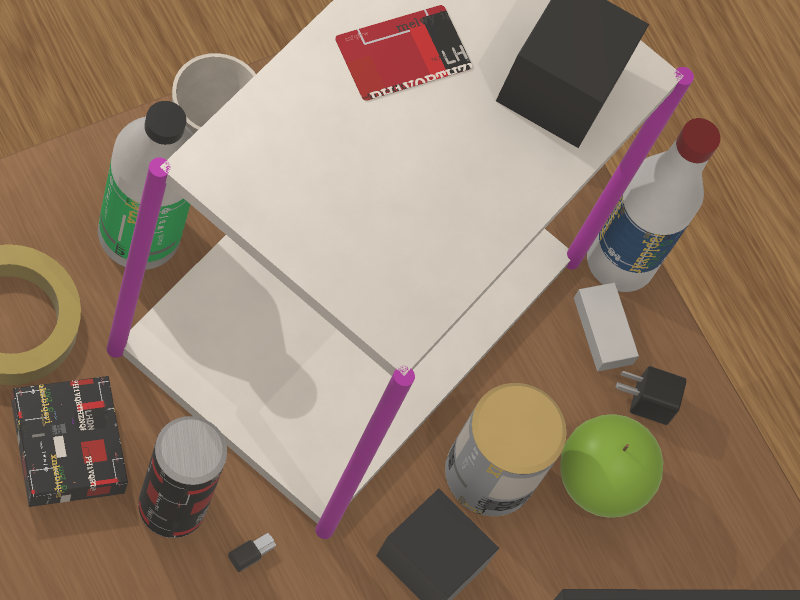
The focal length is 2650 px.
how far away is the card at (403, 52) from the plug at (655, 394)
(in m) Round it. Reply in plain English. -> approx 0.4 m
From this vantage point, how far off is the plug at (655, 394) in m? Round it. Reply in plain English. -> I'd say 2.1 m.
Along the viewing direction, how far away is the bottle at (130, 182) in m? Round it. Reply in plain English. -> It's 2.0 m away.
